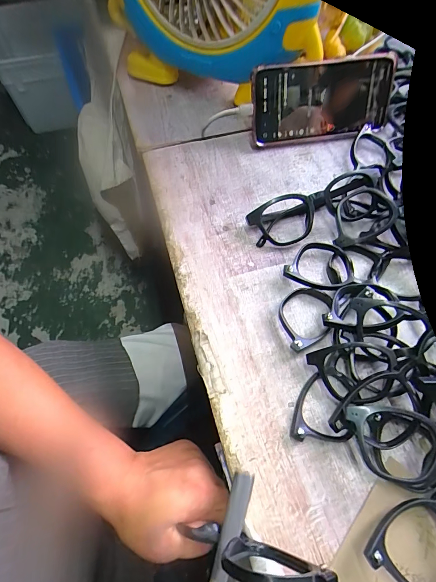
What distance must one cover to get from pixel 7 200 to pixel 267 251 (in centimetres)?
133.9

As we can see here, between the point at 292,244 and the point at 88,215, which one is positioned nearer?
the point at 292,244

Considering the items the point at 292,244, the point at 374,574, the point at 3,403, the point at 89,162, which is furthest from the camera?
the point at 89,162

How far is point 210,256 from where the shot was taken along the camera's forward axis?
12.76 inches

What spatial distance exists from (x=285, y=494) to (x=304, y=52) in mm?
442

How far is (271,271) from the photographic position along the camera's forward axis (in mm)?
318

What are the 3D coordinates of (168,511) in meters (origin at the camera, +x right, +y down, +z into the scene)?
(-0.035, 0.157, 0.234)

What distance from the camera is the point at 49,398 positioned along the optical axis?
10.79 inches

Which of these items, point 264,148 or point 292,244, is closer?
point 292,244

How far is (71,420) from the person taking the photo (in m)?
0.271

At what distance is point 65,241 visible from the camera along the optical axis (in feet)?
4.082

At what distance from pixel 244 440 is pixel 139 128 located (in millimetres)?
380

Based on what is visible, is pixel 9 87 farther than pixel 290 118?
Yes

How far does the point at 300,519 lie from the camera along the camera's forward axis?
0.756ft

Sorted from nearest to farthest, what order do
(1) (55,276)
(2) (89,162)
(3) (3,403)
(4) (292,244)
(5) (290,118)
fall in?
(3) (3,403) < (4) (292,244) < (5) (290,118) < (2) (89,162) < (1) (55,276)

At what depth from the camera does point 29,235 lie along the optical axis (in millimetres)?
1217

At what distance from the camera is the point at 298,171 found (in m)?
0.380

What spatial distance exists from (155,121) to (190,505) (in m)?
0.416

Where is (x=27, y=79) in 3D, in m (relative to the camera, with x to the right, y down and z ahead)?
(-0.741, -0.821, 1.273)

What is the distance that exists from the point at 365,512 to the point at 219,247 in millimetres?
245

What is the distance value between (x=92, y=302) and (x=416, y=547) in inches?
41.41

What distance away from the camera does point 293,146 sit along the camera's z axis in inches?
15.67

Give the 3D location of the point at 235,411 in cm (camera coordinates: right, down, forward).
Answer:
(1.4, 9.6, 26.1)
